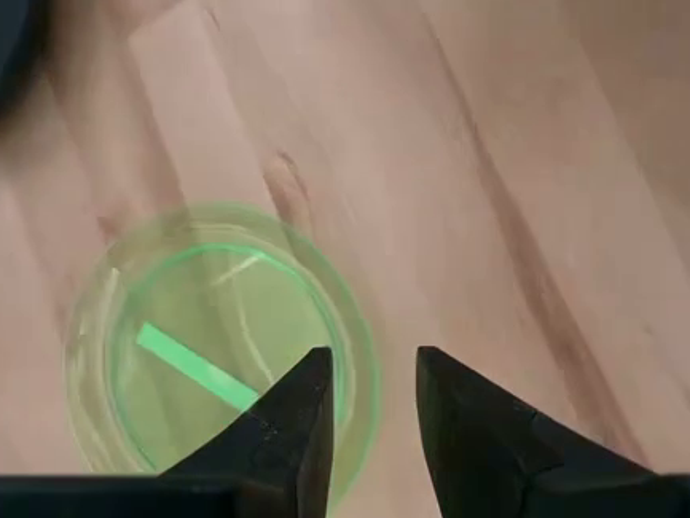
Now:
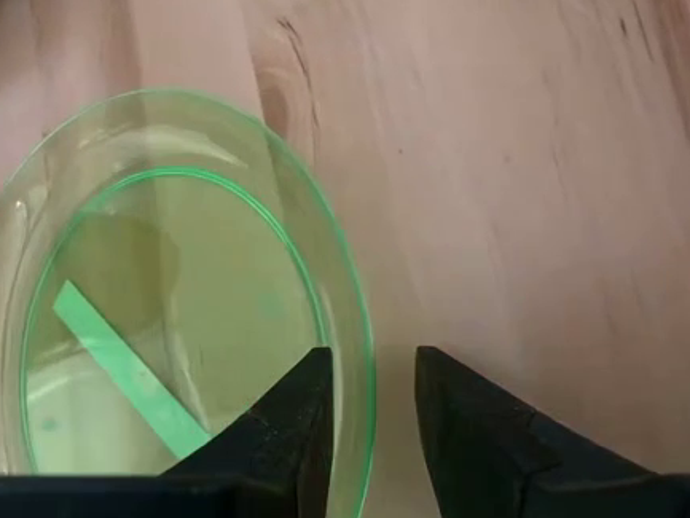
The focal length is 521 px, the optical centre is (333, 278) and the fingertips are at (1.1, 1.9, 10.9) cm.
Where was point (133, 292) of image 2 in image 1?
[199, 324]
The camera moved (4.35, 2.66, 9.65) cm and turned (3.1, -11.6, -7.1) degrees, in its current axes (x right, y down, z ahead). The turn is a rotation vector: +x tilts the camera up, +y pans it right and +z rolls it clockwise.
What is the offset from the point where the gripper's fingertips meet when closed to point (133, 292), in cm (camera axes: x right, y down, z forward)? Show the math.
Match in image 1: (199, 324)
Lens distortion: small
Without the rotation = (199, 324) rotated by (-3.1, 11.6, 7.1) degrees = (300, 341)
Parallax in x = 300 − 133 = 167 px
Pixels from centre = 300 − 333 = -33 px
Depth = (focal length × move right − pixels from centre × move ahead) ÷ parallax = (521 × 4.35 − (-33) × 9.65) ÷ 167 = (2266.35 − (-318.45)) ÷ 167 = 2584.8 ÷ 167 = 15.5 cm
Right of the camera = (x − centre x) × depth ÷ focal length = (133 − 333) × 15.5 ÷ 521 = -6.0 cm
Down from the camera = (y − centre y) × depth ÷ focal length = (292 − 278) × 15.5 ÷ 521 = 0.4 cm
Offset = (right, down, depth) − fingertips = (-6.0, 0.4, 15.5) − (1.1, 1.9, 10.9) = (-7.1, -1.5, 4.6) cm
If I closed now, would that point be between the fingertips? no
